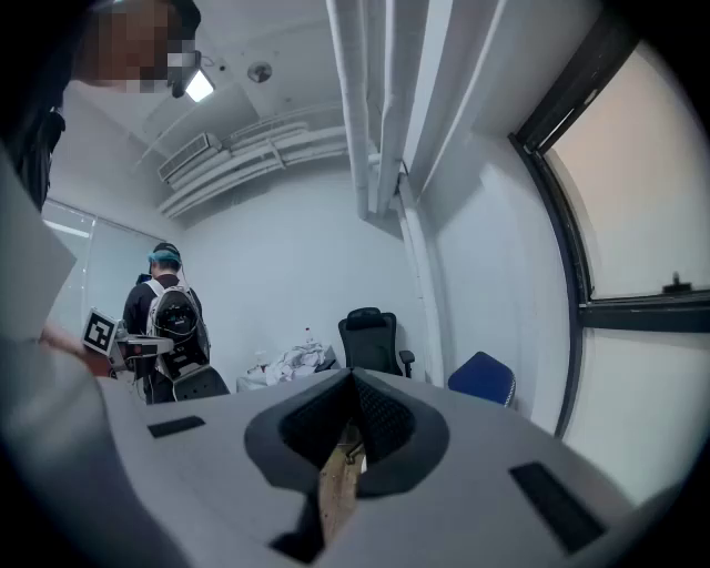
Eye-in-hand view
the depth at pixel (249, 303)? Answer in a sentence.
The depth is 1.55 meters.
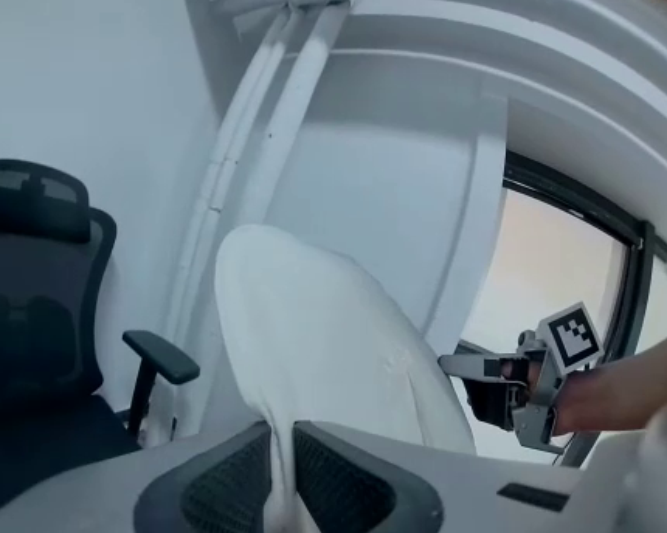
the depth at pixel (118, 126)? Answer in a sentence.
The depth is 0.50 meters.
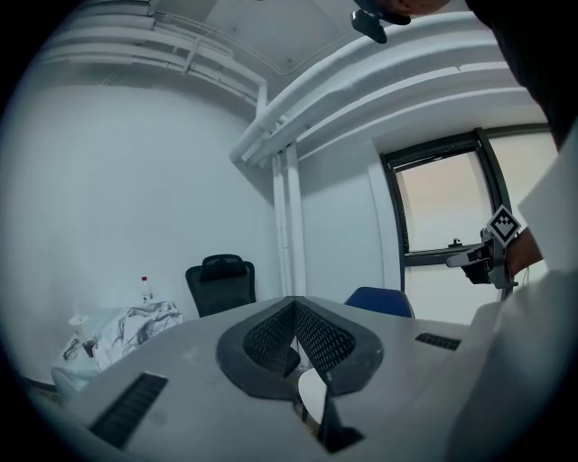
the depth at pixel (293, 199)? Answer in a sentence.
The depth is 1.00 meters.
